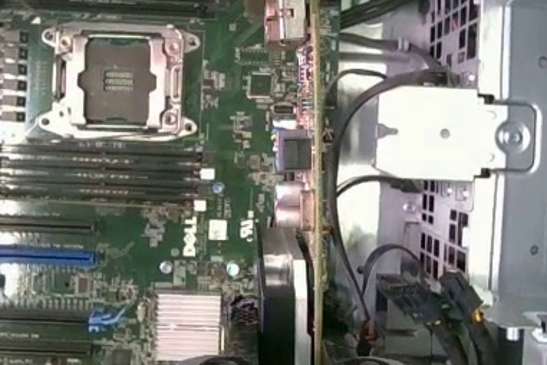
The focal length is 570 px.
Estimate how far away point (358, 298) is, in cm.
35.5
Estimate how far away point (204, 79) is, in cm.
37.2
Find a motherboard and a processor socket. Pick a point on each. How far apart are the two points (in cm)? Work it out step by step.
Motherboard: pixel (105, 130), depth ≈ 36.9 cm
Processor socket: pixel (117, 76), depth ≈ 36.8 cm
Gap across the image ≈ 3.5 cm
Depth gap = 36.9 − 36.8 = 0.1 cm
Distance = √(gap across the image² + depth gap²) = √(3.5² + 0.1²) = 3.5 cm
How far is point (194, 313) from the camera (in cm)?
36.9
